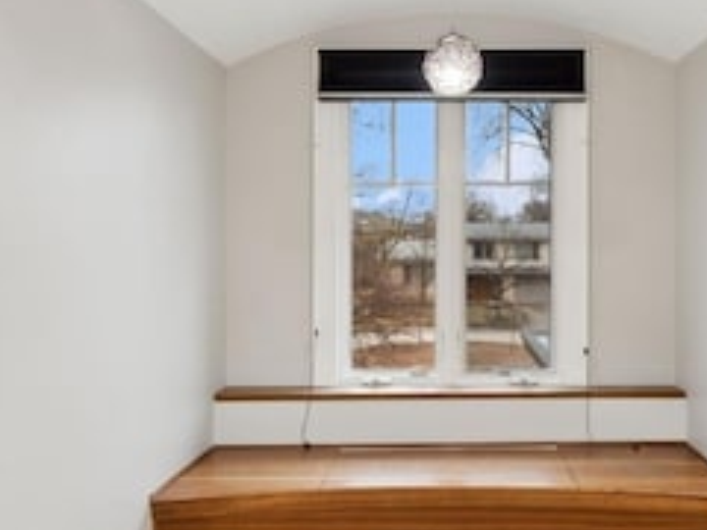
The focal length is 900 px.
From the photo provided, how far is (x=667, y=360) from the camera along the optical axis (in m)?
3.88

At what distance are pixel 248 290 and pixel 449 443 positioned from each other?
1121 mm

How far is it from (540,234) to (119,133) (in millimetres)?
1973

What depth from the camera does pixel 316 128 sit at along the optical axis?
13.3ft

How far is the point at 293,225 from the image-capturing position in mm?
4085

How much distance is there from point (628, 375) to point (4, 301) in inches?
106

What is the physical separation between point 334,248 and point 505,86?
105cm

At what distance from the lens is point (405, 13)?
12.7 ft

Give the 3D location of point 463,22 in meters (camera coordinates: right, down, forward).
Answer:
(0.50, -1.08, 3.94)

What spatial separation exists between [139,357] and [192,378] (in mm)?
621

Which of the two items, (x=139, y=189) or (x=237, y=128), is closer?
(x=139, y=189)

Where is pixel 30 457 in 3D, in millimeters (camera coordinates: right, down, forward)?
(-762, 465, 2286)

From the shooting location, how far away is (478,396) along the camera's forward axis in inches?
149

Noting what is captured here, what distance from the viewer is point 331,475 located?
133 inches

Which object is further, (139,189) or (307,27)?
(307,27)

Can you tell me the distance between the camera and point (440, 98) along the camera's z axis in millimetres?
4042

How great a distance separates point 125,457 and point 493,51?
2270mm

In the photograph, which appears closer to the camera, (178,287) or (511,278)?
(178,287)

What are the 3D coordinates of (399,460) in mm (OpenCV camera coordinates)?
(194, 770, 3550)

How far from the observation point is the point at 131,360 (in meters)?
2.94

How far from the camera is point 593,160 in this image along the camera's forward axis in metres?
3.91
